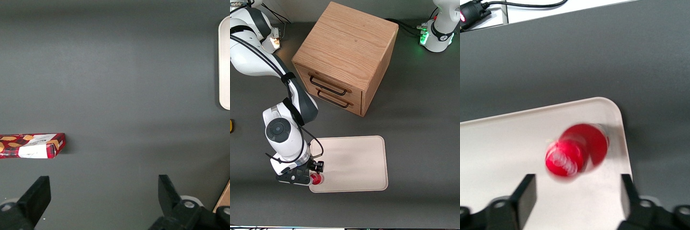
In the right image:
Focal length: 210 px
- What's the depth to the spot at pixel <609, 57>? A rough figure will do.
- ~32 centimeters.
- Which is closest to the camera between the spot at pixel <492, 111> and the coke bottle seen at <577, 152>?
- The coke bottle seen at <577, 152>.
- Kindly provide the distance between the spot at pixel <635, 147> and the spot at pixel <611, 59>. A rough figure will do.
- ~14 centimeters.
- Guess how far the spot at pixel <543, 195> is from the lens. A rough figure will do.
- ~32 centimeters.
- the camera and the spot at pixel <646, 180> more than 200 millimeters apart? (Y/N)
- Y.
